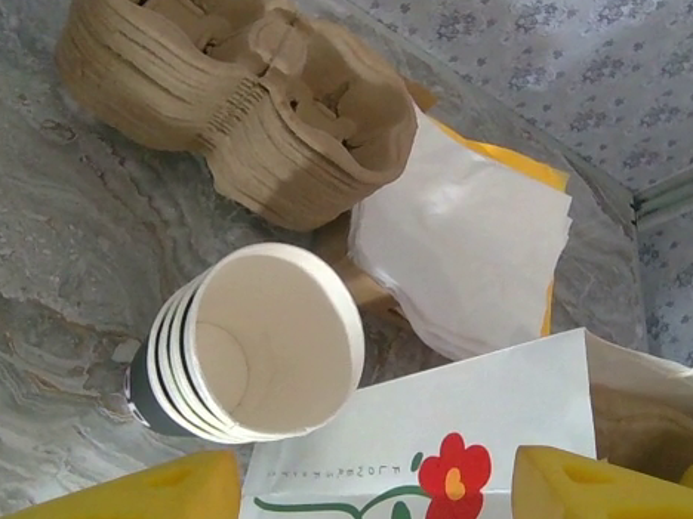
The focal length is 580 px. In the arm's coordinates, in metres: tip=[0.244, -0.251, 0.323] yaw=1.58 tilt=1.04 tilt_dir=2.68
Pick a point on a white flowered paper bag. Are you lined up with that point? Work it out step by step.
White flowered paper bag: at (376, 513)
Spot straight below the gripper: (38, 511)
Gap right in the picture ≈ 0.108 m
Gap up in the picture ≈ -0.001 m
Picture right, in the arm's axes = (cos(yaw), sin(yaw)) = (cos(1.58), sin(1.58)) = (-0.009, 1.000)
Picture up, in the arm's axes = (-sin(yaw), cos(yaw)) = (-1.000, -0.009)
Move = gap right × picture right + gap up × picture up = 0.108 × (-0.009, 1.000) + (-0.001) × (-1.000, -0.009) = (0.000, 0.108) m
Target = tip + move = (0.244, -0.251) + (0.000, 0.108) = (0.244, -0.143) m
Distance to move = √(0.000² + 0.108²) = 0.108 m
Lined up (within 0.02 m)? 0.108 ≥ 0.02, so no
